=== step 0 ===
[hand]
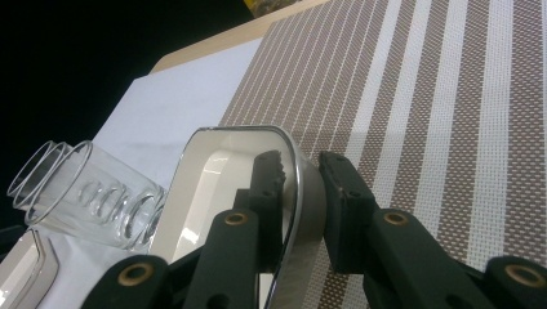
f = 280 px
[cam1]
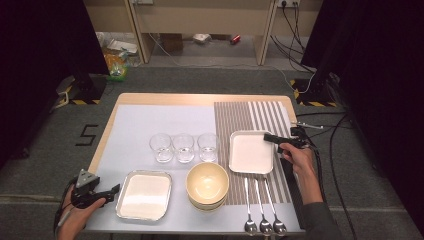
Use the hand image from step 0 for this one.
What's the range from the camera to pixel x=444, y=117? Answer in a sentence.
The z-distance from the camera to pixel x=444, y=117 is 14.9 centimetres.
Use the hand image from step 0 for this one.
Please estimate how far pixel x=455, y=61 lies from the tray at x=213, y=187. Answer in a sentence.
A straight line from pixel x=455, y=61 to the tray at x=213, y=187 would be 17.0 centimetres long.
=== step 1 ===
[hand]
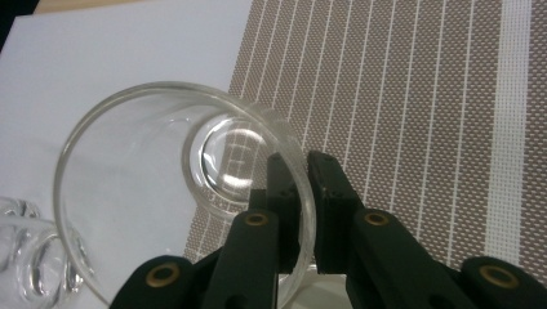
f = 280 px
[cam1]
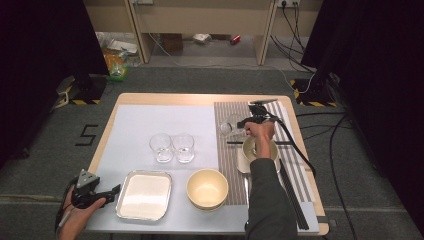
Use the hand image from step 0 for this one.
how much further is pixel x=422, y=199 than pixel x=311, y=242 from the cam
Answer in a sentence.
Behind pixel x=311, y=242, at a greater camera distance, sits pixel x=422, y=199, by 4.7 centimetres.
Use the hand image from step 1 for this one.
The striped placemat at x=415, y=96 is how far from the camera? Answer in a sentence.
The scene depth at the striped placemat at x=415, y=96 is 14.3 centimetres.
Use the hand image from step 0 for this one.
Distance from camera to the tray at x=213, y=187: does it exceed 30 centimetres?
No.
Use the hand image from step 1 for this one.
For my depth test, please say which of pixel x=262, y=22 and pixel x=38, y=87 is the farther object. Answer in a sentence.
Comparing pixel x=38, y=87 and pixel x=262, y=22, the more distant object is pixel x=38, y=87.
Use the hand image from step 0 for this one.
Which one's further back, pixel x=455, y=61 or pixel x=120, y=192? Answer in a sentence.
Of pixel x=455, y=61 and pixel x=120, y=192, the one with the larger depth is pixel x=120, y=192.
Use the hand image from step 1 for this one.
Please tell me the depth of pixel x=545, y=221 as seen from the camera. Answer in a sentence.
The z-distance from the camera to pixel x=545, y=221 is 11.0 centimetres.
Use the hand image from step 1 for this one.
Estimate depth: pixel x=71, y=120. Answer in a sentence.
The camera is separated from pixel x=71, y=120 by 27.1 centimetres.
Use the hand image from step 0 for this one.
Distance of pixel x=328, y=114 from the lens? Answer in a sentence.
Pixel x=328, y=114 is at a depth of 20.3 centimetres.
